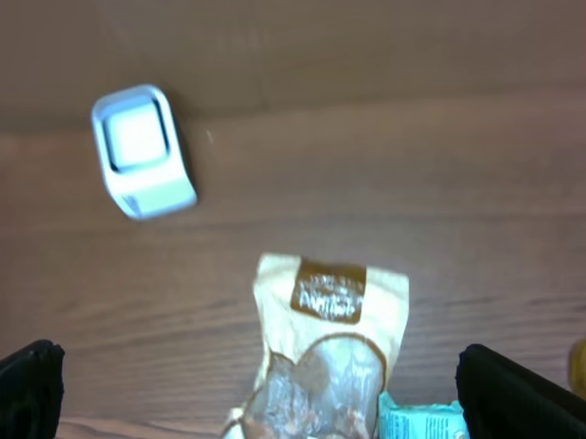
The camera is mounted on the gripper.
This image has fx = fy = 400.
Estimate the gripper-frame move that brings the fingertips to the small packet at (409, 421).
11.5 centimeters right, 21.7 centimeters down and 15.5 centimeters forward
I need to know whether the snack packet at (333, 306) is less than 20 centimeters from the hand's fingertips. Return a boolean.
False
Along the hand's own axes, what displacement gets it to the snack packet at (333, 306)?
6.2 centimeters right, 17.1 centimeters down and 24.8 centimeters forward
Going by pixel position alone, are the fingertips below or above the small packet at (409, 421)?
Above
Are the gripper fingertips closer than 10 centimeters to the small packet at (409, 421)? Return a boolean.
False
